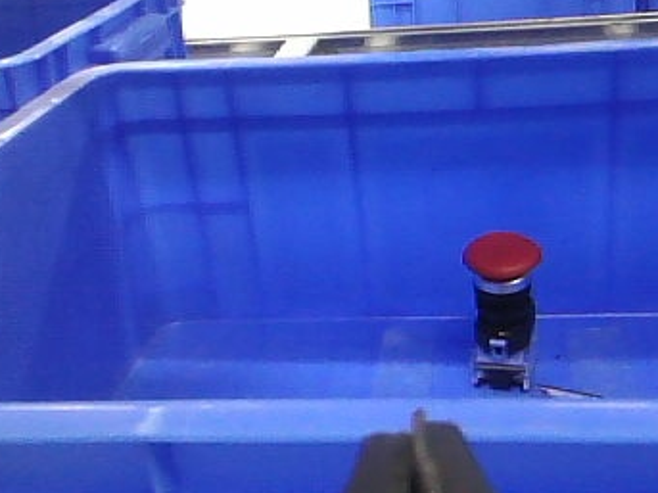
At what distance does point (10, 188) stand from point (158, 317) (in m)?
0.164

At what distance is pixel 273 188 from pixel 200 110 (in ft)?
0.191

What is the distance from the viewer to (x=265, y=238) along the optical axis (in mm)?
548

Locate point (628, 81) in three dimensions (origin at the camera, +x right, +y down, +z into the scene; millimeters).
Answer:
(153, -84, 474)

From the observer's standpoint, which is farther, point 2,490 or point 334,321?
point 334,321

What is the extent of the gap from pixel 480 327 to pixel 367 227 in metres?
0.093

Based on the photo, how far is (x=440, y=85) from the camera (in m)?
0.491

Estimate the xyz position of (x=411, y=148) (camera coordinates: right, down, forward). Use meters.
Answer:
(0.045, -0.053, 0.508)

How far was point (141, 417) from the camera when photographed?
22.4 centimetres

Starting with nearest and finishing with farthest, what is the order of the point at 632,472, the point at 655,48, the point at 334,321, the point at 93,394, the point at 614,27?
the point at 632,472 → the point at 655,48 → the point at 93,394 → the point at 334,321 → the point at 614,27

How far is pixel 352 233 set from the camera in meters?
0.537

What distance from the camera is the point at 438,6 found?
1525 mm

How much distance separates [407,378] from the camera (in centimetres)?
50.6

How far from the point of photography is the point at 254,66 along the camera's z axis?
1.658ft

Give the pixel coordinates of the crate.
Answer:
(401, 421)

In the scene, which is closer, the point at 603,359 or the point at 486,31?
the point at 603,359

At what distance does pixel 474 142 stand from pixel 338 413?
306 mm

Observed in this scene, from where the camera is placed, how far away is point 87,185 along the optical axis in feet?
1.649
